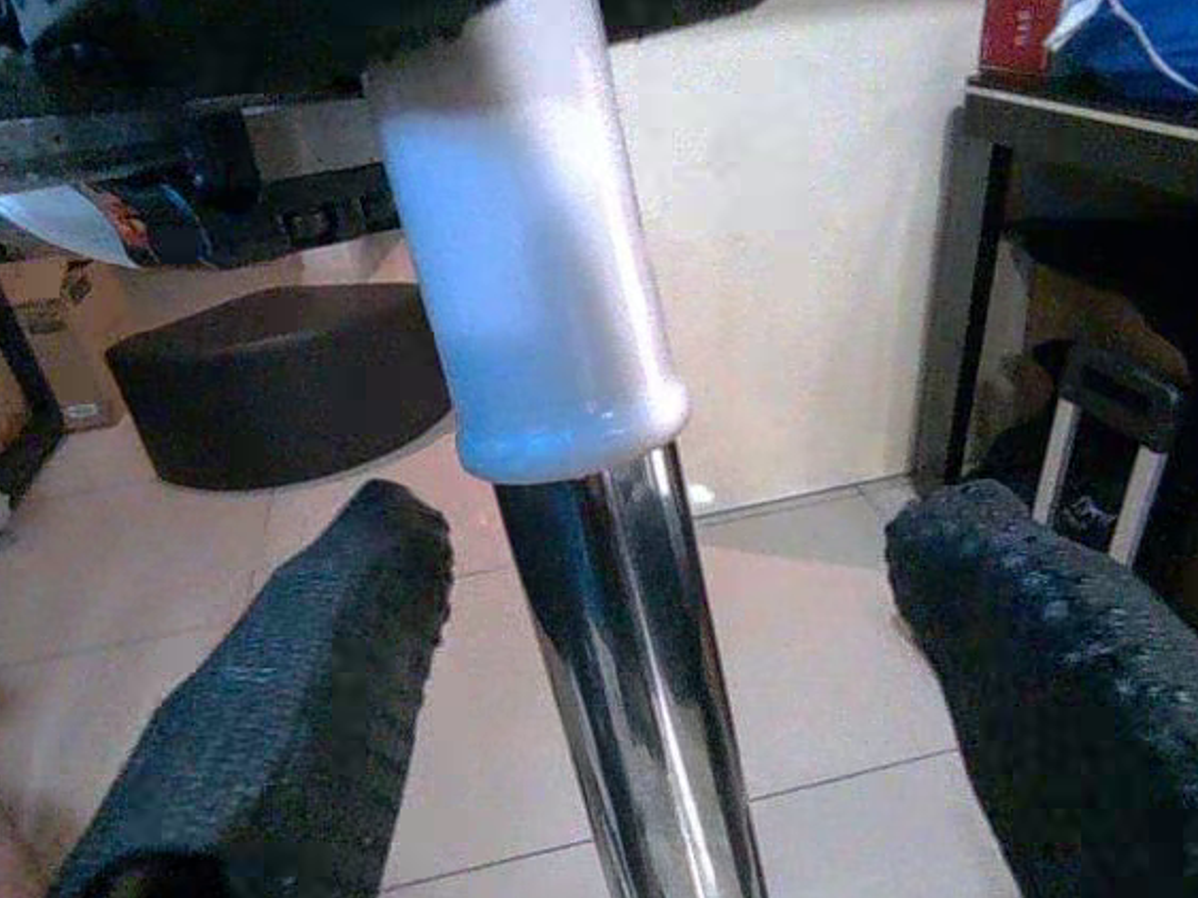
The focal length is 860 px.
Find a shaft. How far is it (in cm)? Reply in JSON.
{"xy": [637, 662], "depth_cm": 10.5}
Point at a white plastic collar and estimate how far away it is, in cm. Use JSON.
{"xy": [528, 277], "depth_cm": 8.1}
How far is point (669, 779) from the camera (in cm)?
11.2
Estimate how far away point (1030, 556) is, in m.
0.081
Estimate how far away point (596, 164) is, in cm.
8.2
